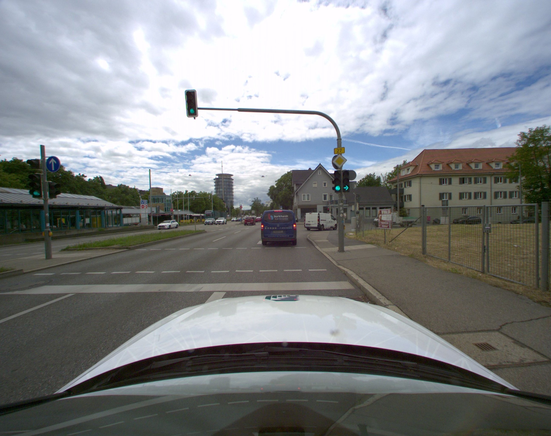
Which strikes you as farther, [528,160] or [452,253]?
[528,160]

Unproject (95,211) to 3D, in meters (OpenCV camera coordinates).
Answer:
(-21.98, -0.57, 24.66)

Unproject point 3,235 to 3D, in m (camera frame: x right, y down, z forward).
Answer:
(-20.54, 1.38, 15.37)

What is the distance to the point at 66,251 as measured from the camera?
9803mm

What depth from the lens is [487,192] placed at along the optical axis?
3949 centimetres

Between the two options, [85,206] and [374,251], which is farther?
[85,206]

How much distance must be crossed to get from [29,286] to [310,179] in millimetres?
41811

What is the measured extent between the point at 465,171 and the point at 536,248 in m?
47.8

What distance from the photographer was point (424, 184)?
3942cm

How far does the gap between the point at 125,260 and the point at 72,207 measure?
22.1 meters

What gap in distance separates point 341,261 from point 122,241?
38.5 ft

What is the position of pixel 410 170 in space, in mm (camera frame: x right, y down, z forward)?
(27143, -9360, 42601)

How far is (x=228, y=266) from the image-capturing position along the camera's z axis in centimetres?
648

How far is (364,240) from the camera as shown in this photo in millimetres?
10785

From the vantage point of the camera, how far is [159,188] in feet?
221

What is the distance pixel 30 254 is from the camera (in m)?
9.79

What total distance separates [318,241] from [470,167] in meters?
46.5

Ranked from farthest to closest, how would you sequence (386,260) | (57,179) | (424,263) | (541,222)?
1. (57,179)
2. (386,260)
3. (424,263)
4. (541,222)

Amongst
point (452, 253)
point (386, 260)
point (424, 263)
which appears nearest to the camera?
point (424, 263)

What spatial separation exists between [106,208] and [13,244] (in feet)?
46.1

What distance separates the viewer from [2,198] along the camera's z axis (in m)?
16.4

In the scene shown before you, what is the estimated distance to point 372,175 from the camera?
49625 mm
